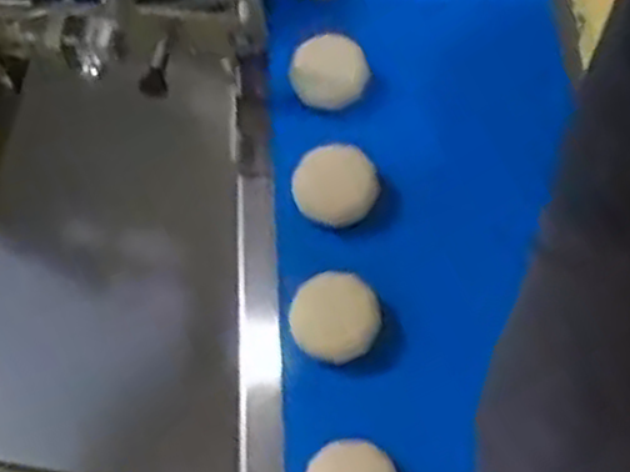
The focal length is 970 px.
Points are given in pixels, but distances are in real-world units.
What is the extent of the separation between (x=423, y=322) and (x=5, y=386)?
0.65 meters

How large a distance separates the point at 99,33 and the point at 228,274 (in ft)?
2.07

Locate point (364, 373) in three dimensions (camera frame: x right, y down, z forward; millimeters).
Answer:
(29, 79, 566)

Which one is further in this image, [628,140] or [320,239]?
[320,239]

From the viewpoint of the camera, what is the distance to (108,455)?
3.819 ft

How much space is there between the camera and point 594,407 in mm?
363

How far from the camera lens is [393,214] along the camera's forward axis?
614 millimetres

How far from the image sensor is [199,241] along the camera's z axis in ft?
3.90

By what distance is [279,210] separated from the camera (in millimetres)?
600

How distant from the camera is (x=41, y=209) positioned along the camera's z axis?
108.4cm

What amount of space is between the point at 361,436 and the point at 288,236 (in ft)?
0.43

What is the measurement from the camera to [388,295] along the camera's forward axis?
591 millimetres

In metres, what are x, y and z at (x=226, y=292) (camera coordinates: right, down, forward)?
(-0.109, 0.069, 1.216)

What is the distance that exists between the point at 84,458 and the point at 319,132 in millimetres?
680

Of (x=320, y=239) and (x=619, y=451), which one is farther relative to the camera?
(x=320, y=239)

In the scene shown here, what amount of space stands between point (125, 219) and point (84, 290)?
0.309 ft

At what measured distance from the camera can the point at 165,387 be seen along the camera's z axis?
1195 millimetres

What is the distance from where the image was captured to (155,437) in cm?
119.2

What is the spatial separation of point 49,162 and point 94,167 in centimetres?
5.1

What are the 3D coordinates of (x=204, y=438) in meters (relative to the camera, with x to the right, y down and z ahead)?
(-0.136, 0.250, 1.219)
